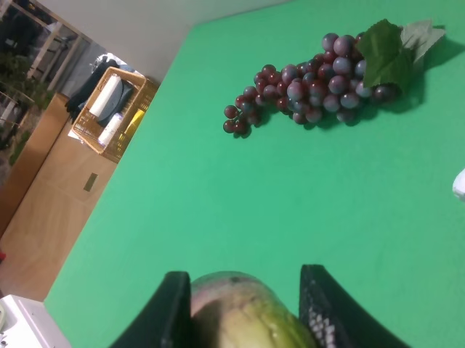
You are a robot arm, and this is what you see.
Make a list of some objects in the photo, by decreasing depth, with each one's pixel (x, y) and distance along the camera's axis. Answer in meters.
1. wicker basket: [86, 126], 1.489 m
2. white object: [96, 108], 1.461 m
3. white object: [104, 138], 1.320 m
4. white object: [28, 324], 0.712 m
5. purple grape bunch: [330, 82], 0.437 m
6. white object: [458, 185], 0.301 m

